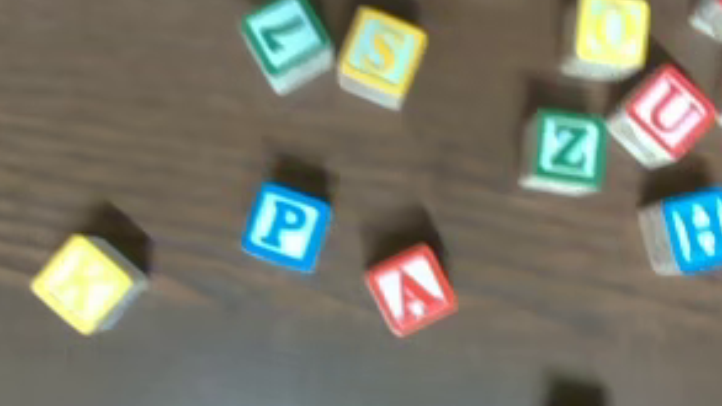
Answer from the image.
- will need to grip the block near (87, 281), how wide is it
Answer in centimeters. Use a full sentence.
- The block near (87, 281) is roughly 3.6 cm across.
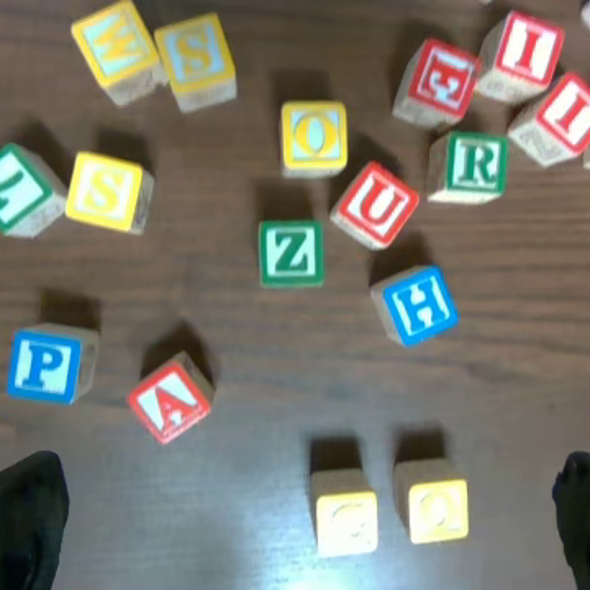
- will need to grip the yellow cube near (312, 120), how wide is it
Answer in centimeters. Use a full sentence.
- The yellow cube near (312, 120) is roughly 3.0 cm across.
